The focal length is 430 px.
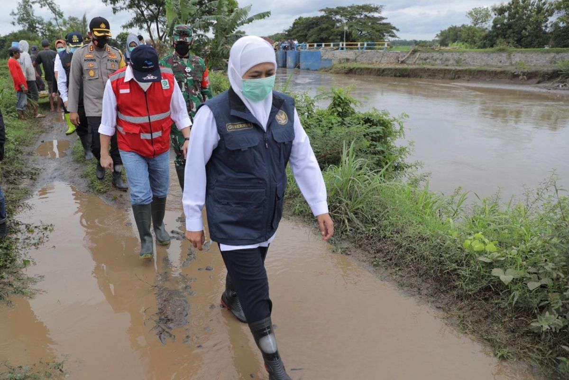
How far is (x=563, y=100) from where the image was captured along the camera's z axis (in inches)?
695

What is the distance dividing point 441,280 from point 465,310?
0.34m

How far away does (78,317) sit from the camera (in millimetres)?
2922

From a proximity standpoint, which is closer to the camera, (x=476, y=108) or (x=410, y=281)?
(x=410, y=281)

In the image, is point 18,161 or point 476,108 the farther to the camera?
point 476,108

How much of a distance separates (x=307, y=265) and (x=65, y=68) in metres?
5.55

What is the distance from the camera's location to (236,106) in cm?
211

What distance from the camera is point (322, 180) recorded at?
2.50 meters

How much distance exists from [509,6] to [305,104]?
3354 centimetres

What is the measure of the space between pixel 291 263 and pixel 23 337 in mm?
2049

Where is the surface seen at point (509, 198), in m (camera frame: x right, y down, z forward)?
(3.31, 0.13, 6.28)

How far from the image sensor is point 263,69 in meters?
2.08

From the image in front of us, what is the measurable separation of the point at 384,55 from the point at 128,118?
1440 inches

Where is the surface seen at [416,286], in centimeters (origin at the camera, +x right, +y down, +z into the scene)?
(104, 76, 336)

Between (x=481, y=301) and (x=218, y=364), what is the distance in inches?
73.8

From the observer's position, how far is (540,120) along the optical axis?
505 inches

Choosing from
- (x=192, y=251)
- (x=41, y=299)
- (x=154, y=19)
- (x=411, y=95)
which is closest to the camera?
(x=41, y=299)

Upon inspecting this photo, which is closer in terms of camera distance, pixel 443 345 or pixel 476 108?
pixel 443 345

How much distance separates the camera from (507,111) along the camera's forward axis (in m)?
14.5

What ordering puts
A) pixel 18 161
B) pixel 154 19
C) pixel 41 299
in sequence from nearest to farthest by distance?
pixel 41 299 → pixel 18 161 → pixel 154 19

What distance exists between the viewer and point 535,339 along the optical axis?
2666 mm

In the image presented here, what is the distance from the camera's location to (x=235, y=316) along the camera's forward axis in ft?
9.67

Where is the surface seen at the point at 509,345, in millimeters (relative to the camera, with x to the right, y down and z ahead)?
(1410, 975, 2676)
